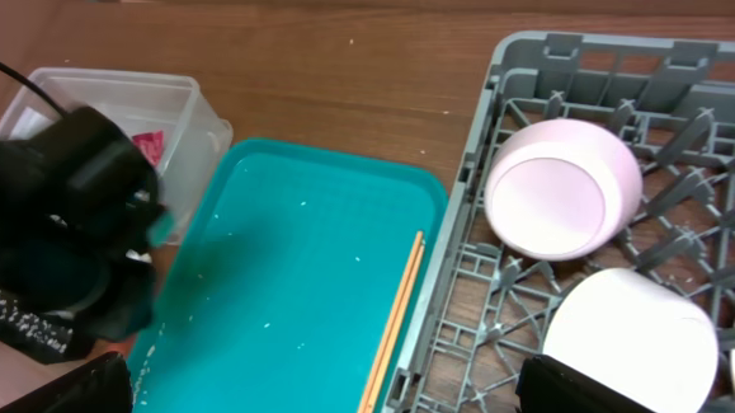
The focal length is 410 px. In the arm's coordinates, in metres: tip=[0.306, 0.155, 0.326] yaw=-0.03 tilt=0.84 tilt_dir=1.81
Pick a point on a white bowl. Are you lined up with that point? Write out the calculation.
White bowl: pixel (627, 341)
Where the gripper would land if lowered straight down: (422, 382)
Gap right in the picture ≈ 0.136 m
Gap up in the picture ≈ 0.023 m
Picture right, in the arm's axes = (cos(yaw), sin(yaw)) = (cos(-0.03), sin(-0.03)) = (1.000, -0.030)
Picture up, in the arm's axes = (-sin(yaw), cos(yaw)) = (0.030, 1.000)
Move = gap right × picture right + gap up × picture up = 0.136 × (1.000, -0.030) + 0.023 × (0.030, 1.000) = (0.137, 0.019) m
Target = tip + move = (0.306, 0.155) + (0.137, 0.019) = (0.443, 0.174) m
Length of the move = √(0.137² + 0.019²) = 0.138 m
Lined up (within 0.02 m)? 0.138 ≥ 0.02, so no
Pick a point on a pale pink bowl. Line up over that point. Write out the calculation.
Pale pink bowl: pixel (564, 188)
Where the gripper would land if lowered straight down: (422, 382)
Gap right in the picture ≈ 0.121 m
Gap up in the picture ≈ 0.135 m
Picture right, in the arm's axes = (cos(yaw), sin(yaw)) = (cos(-0.03), sin(-0.03)) = (1.000, -0.030)
Picture up, in the arm's axes = (-sin(yaw), cos(yaw)) = (0.030, 1.000)
Move = gap right × picture right + gap up × picture up = 0.121 × (1.000, -0.030) + 0.135 × (0.030, 1.000) = (0.125, 0.131) m
Target = tip + move = (0.306, 0.155) + (0.125, 0.131) = (0.431, 0.286) m
Length of the move = √(0.125² + 0.131²) = 0.181 m
Lined up already (within 0.02 m)? 0.181 ≥ 0.02, so no
